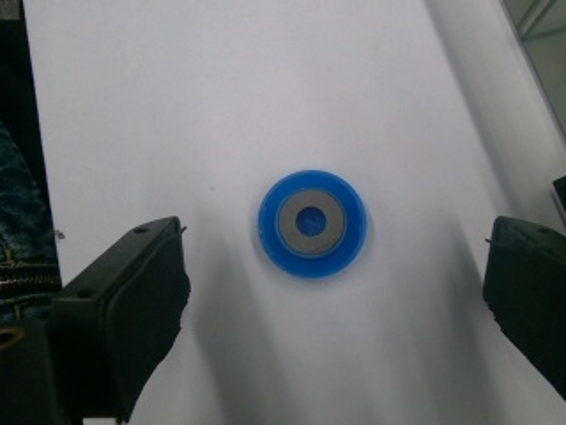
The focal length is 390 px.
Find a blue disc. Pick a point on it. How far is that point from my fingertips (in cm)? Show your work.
Where the fingertips would meet: at (330, 242), depth ≈ 11.2 cm
Blue disc: at (312, 213), depth ≈ 10.4 cm
Forward = object depth − fingertip depth = 10.4 − 11.2 = -0.8 cm
Right of the fingertips ≈ -0.6 cm
Down from the fingertips ≈ -0.8 cm
Distance = √(forward² + right² + down²) = √((-0.8)² + (-0.6)² + (-0.8)²) = 1.3 cm
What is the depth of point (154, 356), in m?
0.07
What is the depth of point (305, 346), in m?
0.10
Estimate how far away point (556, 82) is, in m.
0.10
